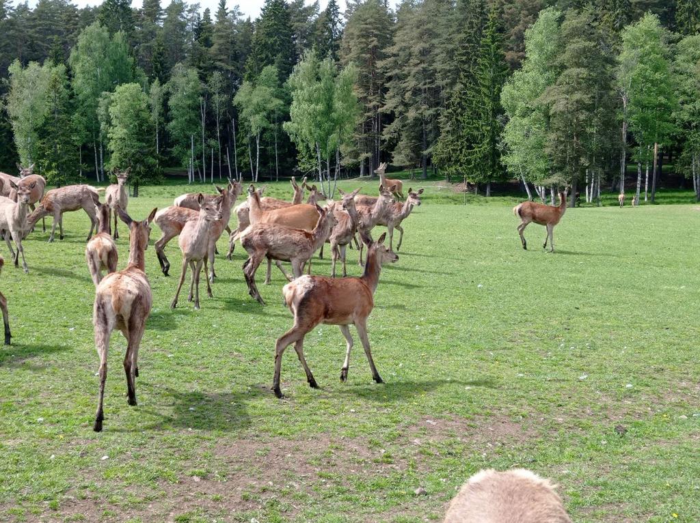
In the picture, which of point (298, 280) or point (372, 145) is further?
point (372, 145)

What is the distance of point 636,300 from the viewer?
14578 mm

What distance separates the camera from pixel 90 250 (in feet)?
36.2

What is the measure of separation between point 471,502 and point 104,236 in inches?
375

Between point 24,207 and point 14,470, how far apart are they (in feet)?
36.7

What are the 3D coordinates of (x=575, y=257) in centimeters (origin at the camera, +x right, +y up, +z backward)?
(659, 11, -2034)

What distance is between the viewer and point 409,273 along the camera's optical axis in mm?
17016

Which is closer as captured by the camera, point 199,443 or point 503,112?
point 199,443

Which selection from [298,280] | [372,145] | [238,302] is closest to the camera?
[298,280]

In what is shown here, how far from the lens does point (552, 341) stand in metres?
11.2

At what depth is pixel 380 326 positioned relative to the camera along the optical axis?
1180 centimetres

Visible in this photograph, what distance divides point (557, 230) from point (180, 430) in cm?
2308

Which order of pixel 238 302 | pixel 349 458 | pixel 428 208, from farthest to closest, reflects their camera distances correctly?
pixel 428 208
pixel 238 302
pixel 349 458

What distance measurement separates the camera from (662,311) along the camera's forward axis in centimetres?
1366

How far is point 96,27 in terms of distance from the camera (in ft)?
232

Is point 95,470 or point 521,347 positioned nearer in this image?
point 95,470

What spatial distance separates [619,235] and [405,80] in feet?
157

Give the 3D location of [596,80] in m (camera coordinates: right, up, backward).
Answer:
(17.62, 12.93, -49.84)

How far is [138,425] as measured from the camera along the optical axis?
7.04m

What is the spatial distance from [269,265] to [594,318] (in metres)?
6.73

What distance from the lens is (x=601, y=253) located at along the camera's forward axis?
2136 centimetres

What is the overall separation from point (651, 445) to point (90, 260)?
27.7 ft

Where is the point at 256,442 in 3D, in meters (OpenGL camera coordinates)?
(-0.91, -1.75, -6.74)
